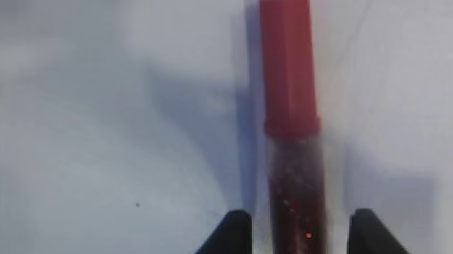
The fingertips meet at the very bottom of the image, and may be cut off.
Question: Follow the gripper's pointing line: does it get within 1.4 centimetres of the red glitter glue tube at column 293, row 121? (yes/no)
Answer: no

